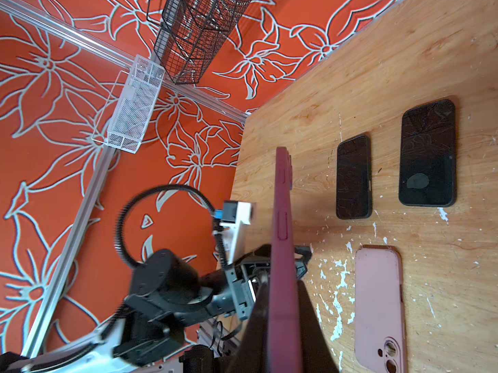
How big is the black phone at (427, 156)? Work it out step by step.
Physical size ~ 14.9 cm
Edges: (427, 104), (427, 205)
Size in pixels = 205 - 104 = 101 px
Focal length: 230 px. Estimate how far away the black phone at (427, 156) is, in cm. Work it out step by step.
Depth = focal length * physical size / size in pixels = 230 * 14.9 / 101 = 33.9 cm
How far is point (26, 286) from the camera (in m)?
0.586
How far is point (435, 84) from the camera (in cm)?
37.0
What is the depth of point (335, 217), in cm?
45.6
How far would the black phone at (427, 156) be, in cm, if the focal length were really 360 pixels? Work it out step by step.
Depth = focal length * physical size / size in pixels = 360 * 14.9 / 101 = 53.1 cm
